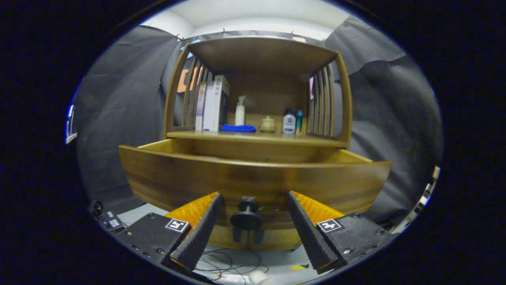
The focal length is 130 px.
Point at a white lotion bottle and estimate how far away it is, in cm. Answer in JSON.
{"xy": [239, 109], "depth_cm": 59.8}
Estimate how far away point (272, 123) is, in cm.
57.7
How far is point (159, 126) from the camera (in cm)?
87.9
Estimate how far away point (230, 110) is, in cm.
64.1
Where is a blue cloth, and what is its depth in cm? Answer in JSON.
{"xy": [246, 128], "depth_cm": 51.3}
